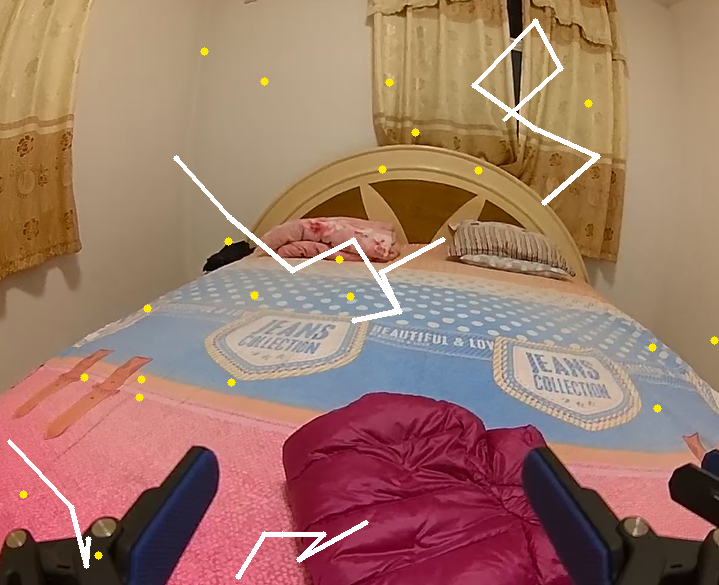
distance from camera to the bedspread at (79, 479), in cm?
The camera is separated from the bedspread at (79, 479) by 30.8 cm.
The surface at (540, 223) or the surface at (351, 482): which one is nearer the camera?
Measured from the camera, the closer of the surface at (540, 223) and the surface at (351, 482) is the surface at (351, 482).
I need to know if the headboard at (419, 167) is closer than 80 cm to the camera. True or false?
false
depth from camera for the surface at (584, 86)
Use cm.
The distance from the camera to the surface at (584, 86) is 157.0 cm.
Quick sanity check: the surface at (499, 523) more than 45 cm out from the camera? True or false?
false
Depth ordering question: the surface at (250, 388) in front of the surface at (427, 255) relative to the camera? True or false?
true
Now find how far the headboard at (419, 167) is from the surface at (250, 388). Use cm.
The headboard at (419, 167) lies at a distance from the surface at (250, 388) of about 162.8 cm.
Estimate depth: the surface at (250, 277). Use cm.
The range from the camera to the surface at (250, 277) is 119.1 cm.
